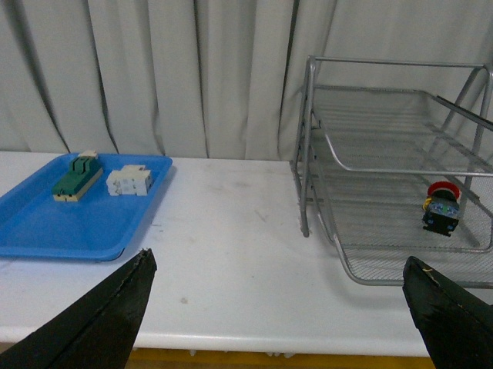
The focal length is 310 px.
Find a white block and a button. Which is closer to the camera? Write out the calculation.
White block: pixel (129, 180), depth ~ 60.5 cm
Button: pixel (442, 208), depth ~ 38.9 cm
Comparison: 38.9 < 60.5
Answer: button
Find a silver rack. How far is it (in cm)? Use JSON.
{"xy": [308, 146], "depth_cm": 51.2}
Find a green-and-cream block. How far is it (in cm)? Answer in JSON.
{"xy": [76, 175], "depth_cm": 62.6}
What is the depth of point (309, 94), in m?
0.479
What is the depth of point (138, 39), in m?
0.590
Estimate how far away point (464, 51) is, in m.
0.593
